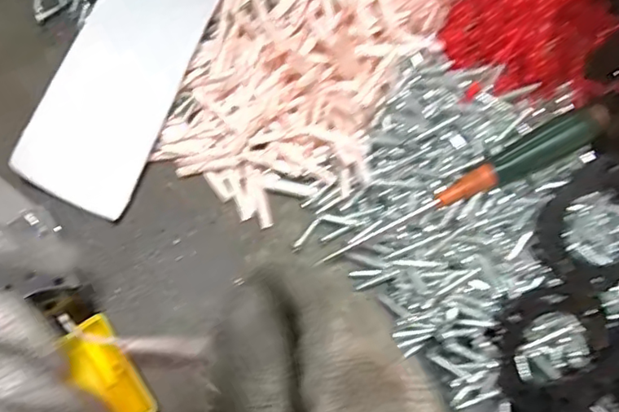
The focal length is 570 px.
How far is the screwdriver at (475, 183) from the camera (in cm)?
25.7
